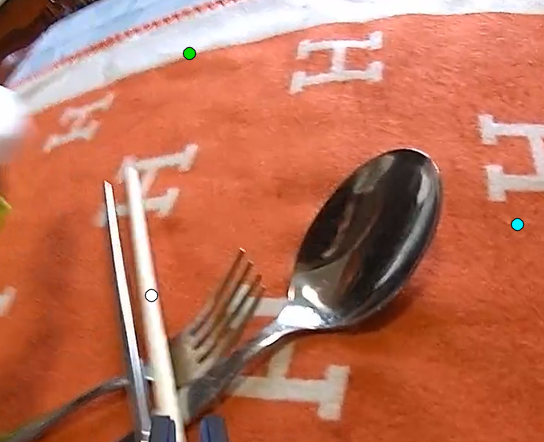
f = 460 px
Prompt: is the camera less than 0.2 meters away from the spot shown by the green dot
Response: no

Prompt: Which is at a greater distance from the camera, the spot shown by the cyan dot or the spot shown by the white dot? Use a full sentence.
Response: Of the spot shown by the cyan dot and the spot shown by the white dot, the more distant from the viewpoint is the spot shown by the white dot.

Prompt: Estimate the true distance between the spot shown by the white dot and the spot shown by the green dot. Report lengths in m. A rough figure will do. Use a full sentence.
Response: Going straight from the spot shown by the white dot to the spot shown by the green dot covers 0.18 meters.

